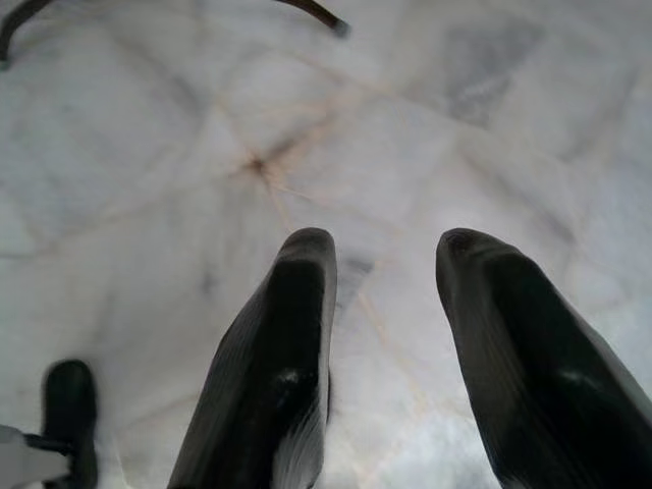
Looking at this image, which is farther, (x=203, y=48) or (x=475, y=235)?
(x=203, y=48)

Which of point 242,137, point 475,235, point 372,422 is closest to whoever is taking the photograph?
point 475,235

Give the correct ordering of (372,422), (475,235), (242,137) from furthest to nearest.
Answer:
1. (242,137)
2. (372,422)
3. (475,235)

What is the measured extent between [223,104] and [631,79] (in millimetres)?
789

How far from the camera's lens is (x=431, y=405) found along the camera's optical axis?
1.992ft

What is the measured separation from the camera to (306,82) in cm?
76.8

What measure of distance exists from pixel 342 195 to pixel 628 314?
1.585 feet

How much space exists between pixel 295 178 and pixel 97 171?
393 mm

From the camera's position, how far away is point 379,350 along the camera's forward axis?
0.63m

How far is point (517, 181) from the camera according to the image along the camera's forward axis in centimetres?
70.9

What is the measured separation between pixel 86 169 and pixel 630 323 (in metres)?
0.98

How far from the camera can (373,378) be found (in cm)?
61.7

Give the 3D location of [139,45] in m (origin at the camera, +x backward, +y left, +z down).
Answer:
(-0.829, 0.380, -0.394)

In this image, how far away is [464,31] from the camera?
0.81 metres

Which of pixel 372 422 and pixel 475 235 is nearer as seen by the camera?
pixel 475 235

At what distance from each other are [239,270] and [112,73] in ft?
1.67

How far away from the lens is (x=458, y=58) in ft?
2.60

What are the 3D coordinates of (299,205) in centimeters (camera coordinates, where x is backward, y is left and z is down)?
(-68.3, 4.6, -5.7)

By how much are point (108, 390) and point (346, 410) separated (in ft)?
1.18

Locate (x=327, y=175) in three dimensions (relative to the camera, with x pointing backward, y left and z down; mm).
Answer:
(-697, -1, -108)

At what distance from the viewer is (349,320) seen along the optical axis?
25.14 inches

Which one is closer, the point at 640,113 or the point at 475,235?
the point at 475,235

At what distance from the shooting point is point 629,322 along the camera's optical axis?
24.88 inches
